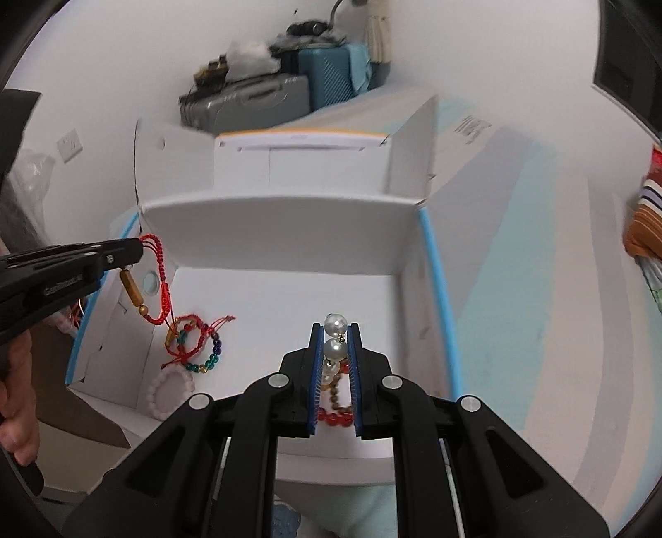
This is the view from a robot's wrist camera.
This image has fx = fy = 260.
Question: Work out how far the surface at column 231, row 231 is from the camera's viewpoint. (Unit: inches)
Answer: 10.8 in

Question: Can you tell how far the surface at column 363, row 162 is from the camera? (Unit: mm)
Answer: 435 mm

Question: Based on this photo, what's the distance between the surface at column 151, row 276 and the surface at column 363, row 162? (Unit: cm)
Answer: 39.5 cm

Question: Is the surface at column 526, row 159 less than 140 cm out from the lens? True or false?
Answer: True

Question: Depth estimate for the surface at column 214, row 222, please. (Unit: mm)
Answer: 263 mm

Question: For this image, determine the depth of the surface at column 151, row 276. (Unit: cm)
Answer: 27.4 cm

